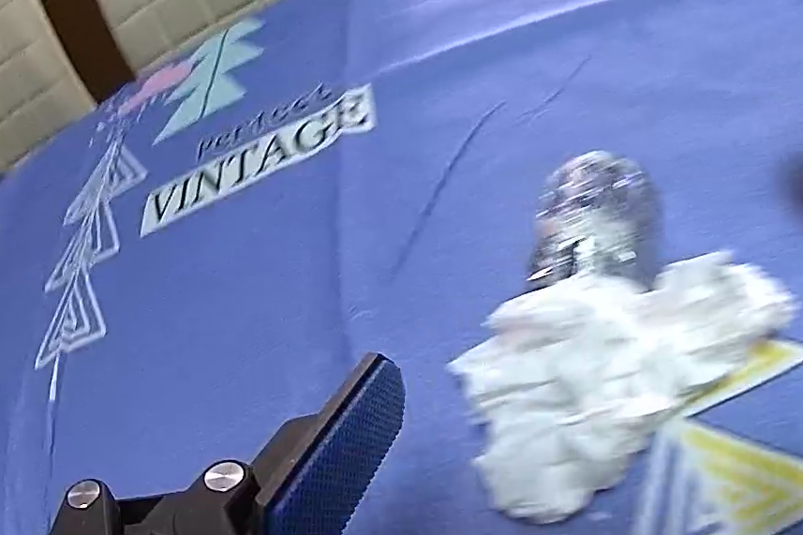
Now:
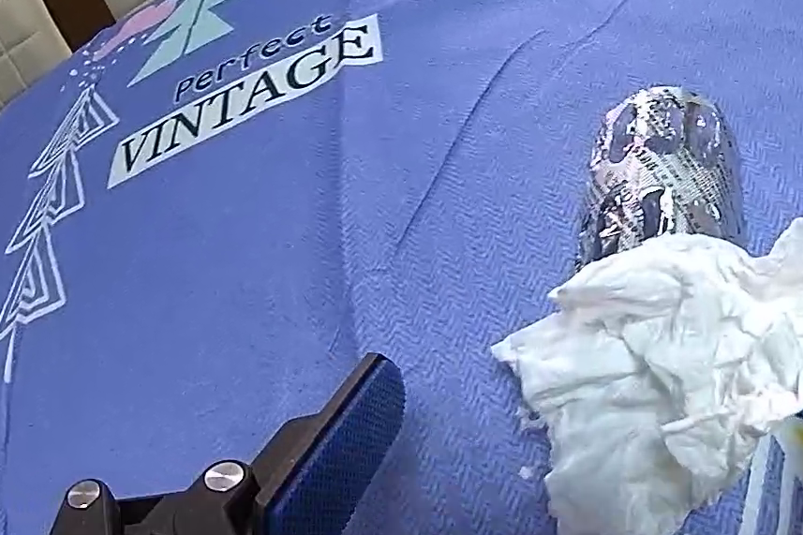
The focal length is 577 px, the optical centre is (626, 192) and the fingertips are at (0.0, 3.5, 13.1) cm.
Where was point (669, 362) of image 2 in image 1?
[569, 373]
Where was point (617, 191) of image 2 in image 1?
[549, 241]
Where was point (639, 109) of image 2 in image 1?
[570, 173]
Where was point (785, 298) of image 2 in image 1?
[668, 325]
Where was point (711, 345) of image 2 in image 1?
[599, 361]
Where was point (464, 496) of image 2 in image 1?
[429, 479]
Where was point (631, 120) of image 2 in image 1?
[563, 183]
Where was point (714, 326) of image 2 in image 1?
[602, 347]
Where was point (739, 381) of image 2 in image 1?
[629, 389]
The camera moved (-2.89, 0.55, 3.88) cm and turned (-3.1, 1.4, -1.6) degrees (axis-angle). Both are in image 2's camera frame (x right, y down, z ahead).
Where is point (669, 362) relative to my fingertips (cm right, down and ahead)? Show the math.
Match in image 1: (569, 373)
Lens distortion: small
Corrected for the turn = (569, 373) rotated by (3.1, -1.4, 1.6) degrees = (551, 338)
Parallax in x = 551 - 669 = -118 px
Pixels from centre = 551 - 626 = -75 px
Depth = (focal length · move right - pixels from centre · move ahead) / parallax = (577 · (-2.89) - (-75) · 3.88) / (-118) = (-1667.53 - (-291)) / (-118) = -1376.53 / (-118) = 11.7 cm
Right of the camera ≈ 0.9 cm
Down from the camera ≈ 3.6 cm
From the fingertips = (right, down, depth) - fingertips = (0.9, 3.6, 11.7) - (0.0, 3.5, 13.1) = (0.9, 0.1, -1.4) cm
Between the fingers? yes
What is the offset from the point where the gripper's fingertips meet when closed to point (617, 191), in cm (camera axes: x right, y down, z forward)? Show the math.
Match in image 1: (549, 241)
Lens distortion: small
Corrected for the turn = (549, 241) rotated by (3.1, -1.4, 1.6) degrees = (534, 207)
Parallax in x = 534 - 617 = -83 px
Pixels from centre = 534 - 626 = -92 px
Depth = (focal length · move right - pixels from centre · move ahead) / parallax = (577 · (-2.89) - (-92) · 3.88) / (-83) = (-1667.53 - (-356.96)) / (-83) = -1310.57 / (-83) = 15.8 cm
Right of the camera = (x - centre x) · depth / focal length = (617 - 626) · 15.8 / 577 = -0.2 cm
Down from the camera = (y - centre y) · depth / focal length = (191 - 192) · 15.8 / 577 = 0.0 cm
From the fingertips = (right, down, depth) - fingertips = (-0.2, 0.0, 15.8) - (0.0, 3.5, 13.1) = (-0.2, -3.5, 2.7) cm
Between the fingers? no
